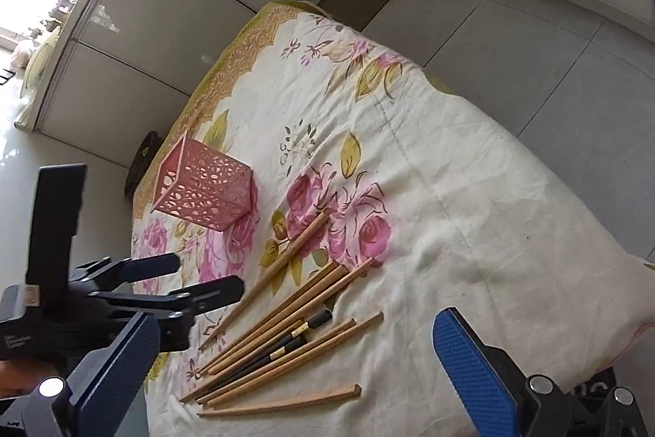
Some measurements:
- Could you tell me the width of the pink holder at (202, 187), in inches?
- 3.7 inches wide.
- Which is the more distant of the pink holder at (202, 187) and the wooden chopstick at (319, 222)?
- The pink holder, I'd say.
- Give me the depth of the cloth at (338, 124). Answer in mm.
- 332 millimetres from the camera.
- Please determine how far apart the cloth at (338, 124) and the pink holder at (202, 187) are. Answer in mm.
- Just about 161 millimetres.
